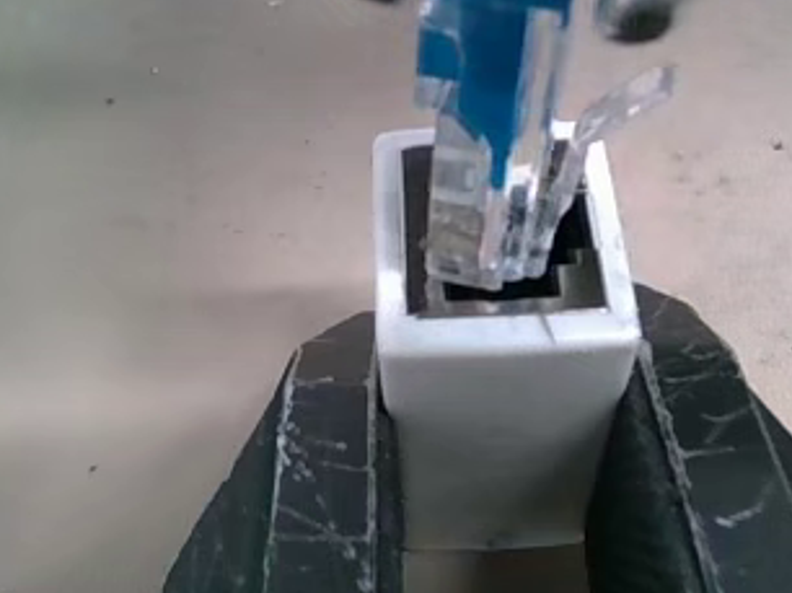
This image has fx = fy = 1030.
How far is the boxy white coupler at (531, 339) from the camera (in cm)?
7.0
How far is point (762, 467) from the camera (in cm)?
6.8
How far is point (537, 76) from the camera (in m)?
0.061
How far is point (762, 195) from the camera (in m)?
0.109
